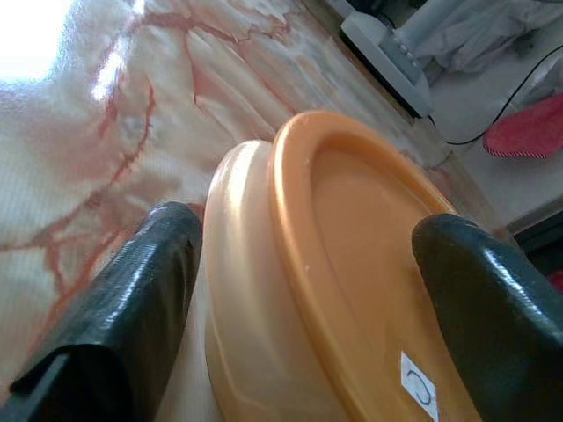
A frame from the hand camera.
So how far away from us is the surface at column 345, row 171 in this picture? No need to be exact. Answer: About 132 mm.
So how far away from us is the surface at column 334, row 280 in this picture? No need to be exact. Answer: About 72 mm.
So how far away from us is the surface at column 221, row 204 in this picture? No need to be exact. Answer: About 85 mm.
